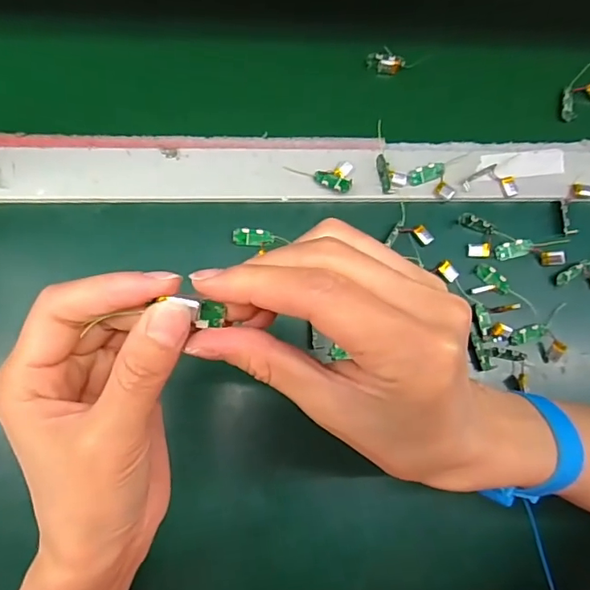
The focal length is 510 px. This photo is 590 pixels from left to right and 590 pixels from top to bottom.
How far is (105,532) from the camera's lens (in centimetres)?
18.4

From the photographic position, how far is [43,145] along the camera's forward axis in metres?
0.37

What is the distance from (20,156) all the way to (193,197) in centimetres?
12.4

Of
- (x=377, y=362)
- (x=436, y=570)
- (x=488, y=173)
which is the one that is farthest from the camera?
(x=488, y=173)

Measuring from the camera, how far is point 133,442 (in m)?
0.18

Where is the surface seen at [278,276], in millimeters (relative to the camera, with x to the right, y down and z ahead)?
(-5, -6, 168)

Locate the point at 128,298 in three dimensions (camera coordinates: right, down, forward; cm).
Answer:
(-5.9, 0.2, 18.1)

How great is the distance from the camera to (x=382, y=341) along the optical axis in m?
0.16

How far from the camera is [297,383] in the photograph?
0.19 m

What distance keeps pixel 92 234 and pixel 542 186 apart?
0.33 meters

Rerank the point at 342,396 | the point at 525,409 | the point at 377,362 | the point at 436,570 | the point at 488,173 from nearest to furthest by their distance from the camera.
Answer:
the point at 377,362, the point at 342,396, the point at 525,409, the point at 436,570, the point at 488,173

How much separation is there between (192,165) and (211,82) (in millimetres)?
638

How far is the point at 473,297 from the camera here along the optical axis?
1.220 ft

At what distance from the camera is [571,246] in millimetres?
379

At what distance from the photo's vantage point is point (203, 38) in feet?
3.02

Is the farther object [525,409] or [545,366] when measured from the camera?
[545,366]

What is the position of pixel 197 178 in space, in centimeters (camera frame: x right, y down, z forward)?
(-7.1, -8.3, 37.7)

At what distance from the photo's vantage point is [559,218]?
385 mm

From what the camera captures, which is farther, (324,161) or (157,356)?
(324,161)

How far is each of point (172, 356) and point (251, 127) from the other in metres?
0.87

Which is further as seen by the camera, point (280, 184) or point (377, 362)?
point (280, 184)

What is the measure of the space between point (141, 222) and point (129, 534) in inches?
9.18

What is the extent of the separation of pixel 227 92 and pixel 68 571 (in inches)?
35.69
